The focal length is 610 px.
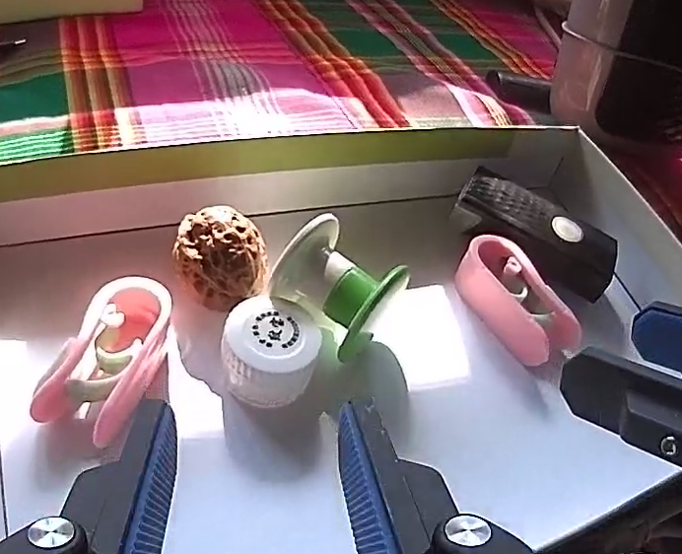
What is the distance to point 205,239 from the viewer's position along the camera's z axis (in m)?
0.17

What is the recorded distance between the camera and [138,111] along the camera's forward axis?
9.80 inches

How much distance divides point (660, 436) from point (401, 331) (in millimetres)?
95

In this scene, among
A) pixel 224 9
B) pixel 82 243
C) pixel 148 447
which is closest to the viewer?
pixel 148 447

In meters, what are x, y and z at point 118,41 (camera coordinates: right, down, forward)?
(-0.116, -0.126, 0.292)

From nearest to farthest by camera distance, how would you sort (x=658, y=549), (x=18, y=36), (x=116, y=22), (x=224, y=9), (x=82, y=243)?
(x=658, y=549)
(x=82, y=243)
(x=18, y=36)
(x=116, y=22)
(x=224, y=9)

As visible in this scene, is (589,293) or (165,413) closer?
(165,413)

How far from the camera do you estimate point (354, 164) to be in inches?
8.51

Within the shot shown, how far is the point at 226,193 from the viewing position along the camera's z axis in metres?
0.20

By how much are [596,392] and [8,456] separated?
0.15 metres

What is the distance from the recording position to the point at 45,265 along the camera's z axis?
0.18m

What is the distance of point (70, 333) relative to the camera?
0.17m

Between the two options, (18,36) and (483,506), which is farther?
(18,36)

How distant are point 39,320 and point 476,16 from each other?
387mm

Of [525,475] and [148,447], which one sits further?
[525,475]

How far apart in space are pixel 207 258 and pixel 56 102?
0.14 metres

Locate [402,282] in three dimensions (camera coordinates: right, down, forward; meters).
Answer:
(0.018, 0.002, 0.175)

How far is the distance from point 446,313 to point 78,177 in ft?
0.43

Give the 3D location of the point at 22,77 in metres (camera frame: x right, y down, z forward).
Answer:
(-0.151, -0.097, 0.252)

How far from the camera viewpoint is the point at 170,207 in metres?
0.20

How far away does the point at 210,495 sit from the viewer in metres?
0.15

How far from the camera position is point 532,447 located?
0.588 feet
